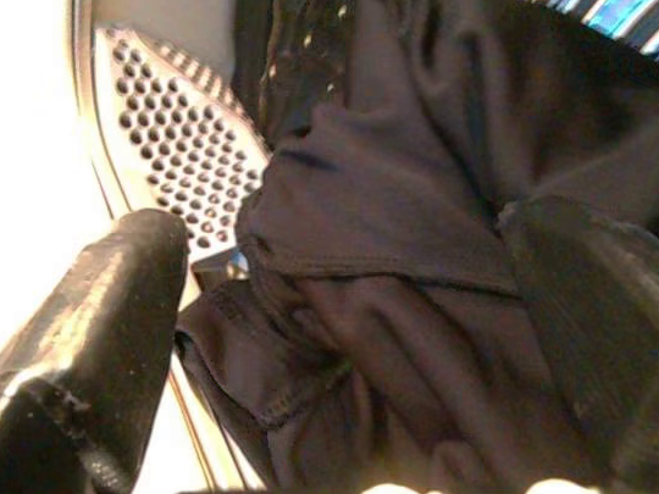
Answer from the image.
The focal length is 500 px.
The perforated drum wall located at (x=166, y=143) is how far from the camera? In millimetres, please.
230 millimetres.

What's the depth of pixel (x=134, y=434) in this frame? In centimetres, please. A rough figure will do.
7 centimetres.

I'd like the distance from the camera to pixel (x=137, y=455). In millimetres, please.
66 millimetres.

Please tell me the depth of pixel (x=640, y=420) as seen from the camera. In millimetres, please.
67 millimetres.

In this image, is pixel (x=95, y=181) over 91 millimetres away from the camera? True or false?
True.

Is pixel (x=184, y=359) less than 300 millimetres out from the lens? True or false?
True.

